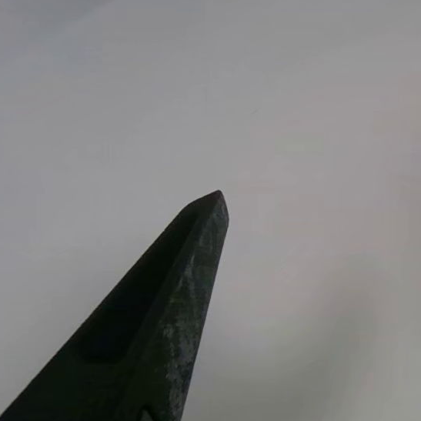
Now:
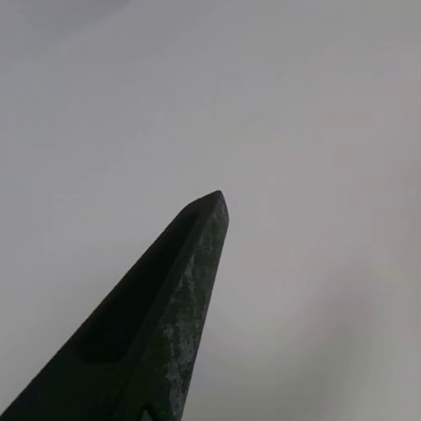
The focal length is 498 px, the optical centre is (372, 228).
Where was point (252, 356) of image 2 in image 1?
[250, 354]
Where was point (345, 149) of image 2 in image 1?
[342, 144]
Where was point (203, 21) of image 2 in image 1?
[197, 15]
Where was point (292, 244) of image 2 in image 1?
[289, 241]
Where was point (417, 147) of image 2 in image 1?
[415, 141]
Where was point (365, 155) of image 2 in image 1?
[362, 150]
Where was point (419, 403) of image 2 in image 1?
[418, 400]
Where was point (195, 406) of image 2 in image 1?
[195, 405]
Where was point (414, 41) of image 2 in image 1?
[411, 33]
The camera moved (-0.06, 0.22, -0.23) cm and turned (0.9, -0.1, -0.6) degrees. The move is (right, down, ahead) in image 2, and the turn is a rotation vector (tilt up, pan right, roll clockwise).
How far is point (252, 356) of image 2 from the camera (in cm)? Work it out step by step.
Match in image 1: (250, 354)
Lens distortion: small
Without the rotation = (250, 354) rotated by (-0.9, 0.1, 0.6) degrees = (249, 361)
Parallax in y = 361 - 356 = 5 px, too small to triangulate
Depth: about 27.4 cm
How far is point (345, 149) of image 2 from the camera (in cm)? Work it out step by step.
Match in image 1: (342, 144)
Lens distortion: small
Without the rotation = (342, 144) rotated by (-0.9, 0.1, 0.6) degrees = (344, 152)
Parallax in y = 152 - 149 = 3 px, too small to triangulate
Depth: about 29.4 cm
